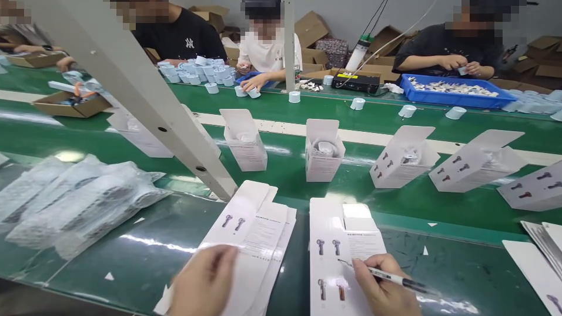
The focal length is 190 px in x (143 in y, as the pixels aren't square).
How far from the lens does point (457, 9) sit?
2.485 ft

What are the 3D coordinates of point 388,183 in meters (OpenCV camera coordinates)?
(0.288, 0.091, 0.482)

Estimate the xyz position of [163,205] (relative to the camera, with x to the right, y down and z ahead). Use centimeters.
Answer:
(-29.5, 15.5, 53.4)

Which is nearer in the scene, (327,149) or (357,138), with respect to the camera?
(327,149)

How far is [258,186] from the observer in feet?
1.617

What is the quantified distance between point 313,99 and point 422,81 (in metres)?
0.685

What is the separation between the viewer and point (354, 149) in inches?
69.10

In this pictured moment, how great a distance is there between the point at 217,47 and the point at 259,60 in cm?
34.6

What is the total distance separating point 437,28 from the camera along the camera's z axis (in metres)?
0.810

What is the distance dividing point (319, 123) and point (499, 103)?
993 millimetres

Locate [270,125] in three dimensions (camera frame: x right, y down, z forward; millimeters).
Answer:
(-40, -172, 725)

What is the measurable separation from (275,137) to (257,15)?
2.521ft

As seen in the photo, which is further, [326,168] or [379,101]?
[379,101]

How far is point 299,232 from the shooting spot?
0.454m

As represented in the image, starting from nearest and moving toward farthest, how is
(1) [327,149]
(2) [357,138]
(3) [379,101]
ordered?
1. (1) [327,149]
2. (2) [357,138]
3. (3) [379,101]

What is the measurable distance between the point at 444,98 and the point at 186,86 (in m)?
1.504

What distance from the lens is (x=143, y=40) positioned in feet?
4.081

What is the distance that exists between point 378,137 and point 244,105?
690 mm

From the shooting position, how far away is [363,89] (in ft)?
2.868

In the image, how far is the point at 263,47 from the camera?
40.76 inches

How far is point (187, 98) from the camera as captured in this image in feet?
4.306

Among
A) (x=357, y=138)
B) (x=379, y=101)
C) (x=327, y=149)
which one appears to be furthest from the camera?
(x=379, y=101)
